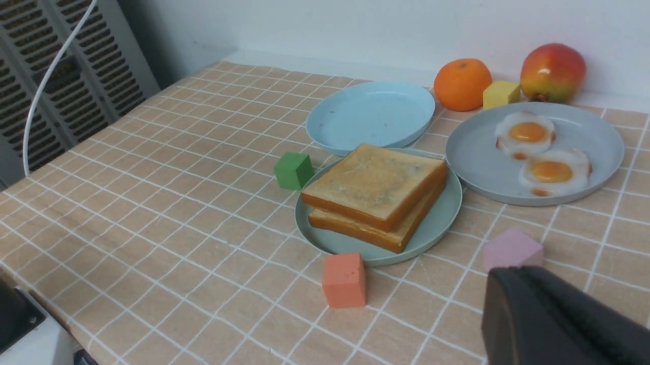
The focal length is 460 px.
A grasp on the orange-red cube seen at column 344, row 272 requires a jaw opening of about 0.041 metres.
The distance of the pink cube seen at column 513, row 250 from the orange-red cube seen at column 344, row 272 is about 0.149 metres.
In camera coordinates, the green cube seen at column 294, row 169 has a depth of 0.565 metres.
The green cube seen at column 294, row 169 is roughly 0.053 metres across.
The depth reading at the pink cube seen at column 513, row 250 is 0.398 metres.
